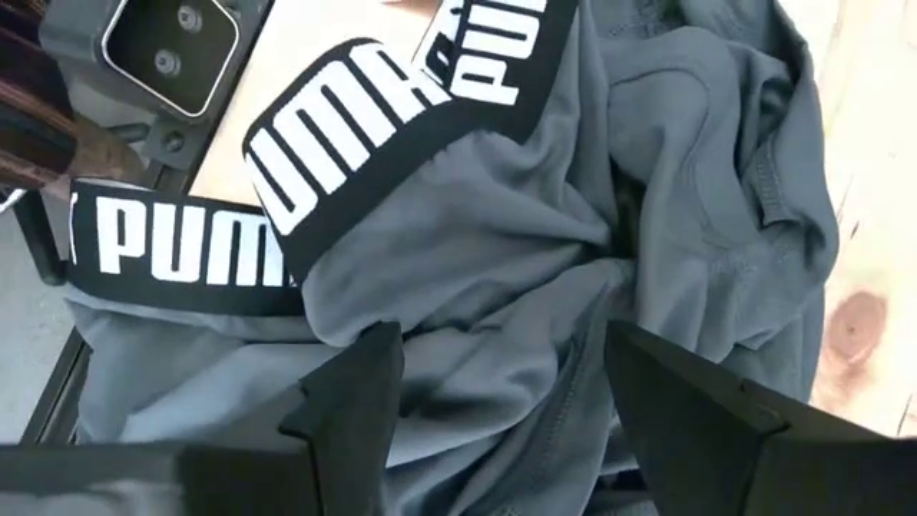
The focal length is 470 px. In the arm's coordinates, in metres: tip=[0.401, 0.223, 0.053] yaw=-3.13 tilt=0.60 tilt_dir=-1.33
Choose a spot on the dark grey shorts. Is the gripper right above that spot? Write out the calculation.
Dark grey shorts: pixel (545, 258)
Where the gripper would land: (515, 339)
Error right in the image ≈ 0.008 m
Error up in the image ≈ 0.023 m
Image right, in the arm's axes = (cos(yaw), sin(yaw)) = (cos(-3.13), sin(-3.13)) = (-1.000, -0.012)
Image up, in the arm's axes = (-sin(yaw), cos(yaw)) = (0.012, -1.000)
Move = error right × image right + error up × image up = 0.008 × (-1.000, -0.012) + 0.023 × (0.012, -1.000) = (-0.008, -0.023) m
Goal = tip + move = (0.401, 0.223) + (-0.008, -0.023) = (0.393, 0.200) m
Length of the move = √((-0.008)² + (-0.023)²) = 0.024 m
Lined up (within 0.02 m)? 0.024 ≥ 0.02, so no
